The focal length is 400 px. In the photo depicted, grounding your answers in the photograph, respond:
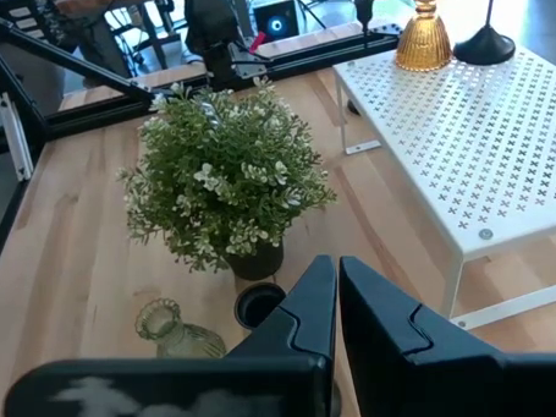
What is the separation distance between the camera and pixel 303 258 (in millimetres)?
475

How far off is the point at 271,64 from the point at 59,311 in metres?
0.586

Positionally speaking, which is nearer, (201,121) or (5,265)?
(201,121)

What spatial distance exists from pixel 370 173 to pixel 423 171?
21.9 centimetres

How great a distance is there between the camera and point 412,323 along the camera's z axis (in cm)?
6.7

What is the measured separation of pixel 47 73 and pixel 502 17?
116.72 inches

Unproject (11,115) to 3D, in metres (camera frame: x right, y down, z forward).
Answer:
(-0.451, -0.158, 0.710)

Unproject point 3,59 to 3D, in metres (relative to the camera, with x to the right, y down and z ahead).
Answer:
(-0.448, -0.243, 0.683)

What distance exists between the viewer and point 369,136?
24.17 inches

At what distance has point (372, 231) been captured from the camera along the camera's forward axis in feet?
1.583

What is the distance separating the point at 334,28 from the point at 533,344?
30.96 inches

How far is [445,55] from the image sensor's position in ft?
1.473

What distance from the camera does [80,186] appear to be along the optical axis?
0.667m

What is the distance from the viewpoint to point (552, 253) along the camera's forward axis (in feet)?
1.340

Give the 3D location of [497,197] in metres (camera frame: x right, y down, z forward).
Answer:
(0.173, -0.009, 0.301)

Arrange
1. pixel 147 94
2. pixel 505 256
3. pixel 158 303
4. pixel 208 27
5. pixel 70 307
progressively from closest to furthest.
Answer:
pixel 158 303, pixel 505 256, pixel 70 307, pixel 208 27, pixel 147 94

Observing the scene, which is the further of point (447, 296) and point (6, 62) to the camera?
point (6, 62)

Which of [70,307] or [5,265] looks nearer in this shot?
[70,307]

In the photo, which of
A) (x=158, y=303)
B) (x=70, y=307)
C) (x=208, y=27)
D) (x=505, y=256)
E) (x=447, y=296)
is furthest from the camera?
(x=208, y=27)

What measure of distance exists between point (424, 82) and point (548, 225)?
0.741 feet

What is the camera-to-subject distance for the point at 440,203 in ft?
1.013

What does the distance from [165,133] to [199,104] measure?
39 mm

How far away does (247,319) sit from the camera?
24.3cm
